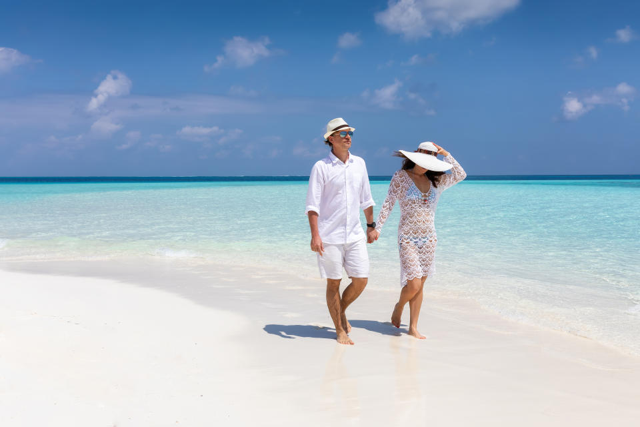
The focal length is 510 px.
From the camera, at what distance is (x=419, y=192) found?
4324 millimetres

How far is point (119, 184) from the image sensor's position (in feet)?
217

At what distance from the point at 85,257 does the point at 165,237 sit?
7.92ft

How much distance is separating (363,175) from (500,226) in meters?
9.39

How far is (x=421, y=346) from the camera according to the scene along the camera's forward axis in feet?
14.0

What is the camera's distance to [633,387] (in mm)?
3432

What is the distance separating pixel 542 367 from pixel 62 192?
130ft

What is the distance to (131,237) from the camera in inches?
445

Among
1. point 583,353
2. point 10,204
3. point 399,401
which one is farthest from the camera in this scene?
point 10,204

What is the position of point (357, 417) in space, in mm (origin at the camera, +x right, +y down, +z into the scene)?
(215, 1164, 2922)

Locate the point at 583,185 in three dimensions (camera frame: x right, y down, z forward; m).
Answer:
(27.07, -2.92, 52.78)

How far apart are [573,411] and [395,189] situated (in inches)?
84.5

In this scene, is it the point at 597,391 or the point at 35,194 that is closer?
the point at 597,391

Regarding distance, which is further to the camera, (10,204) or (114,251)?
(10,204)

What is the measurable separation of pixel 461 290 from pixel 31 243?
860 centimetres

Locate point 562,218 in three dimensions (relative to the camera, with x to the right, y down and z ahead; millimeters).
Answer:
(7014, 145, 14844)

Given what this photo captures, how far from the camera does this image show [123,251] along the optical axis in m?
9.58

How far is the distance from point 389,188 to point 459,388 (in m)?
1.89

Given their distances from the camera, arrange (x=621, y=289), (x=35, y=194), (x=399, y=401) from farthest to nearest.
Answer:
(x=35, y=194) → (x=621, y=289) → (x=399, y=401)

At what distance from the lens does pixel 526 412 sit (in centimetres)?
301

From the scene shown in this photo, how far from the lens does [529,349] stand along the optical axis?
166 inches

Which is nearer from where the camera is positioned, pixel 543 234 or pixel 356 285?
pixel 356 285

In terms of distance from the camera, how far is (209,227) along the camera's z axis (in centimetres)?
1302
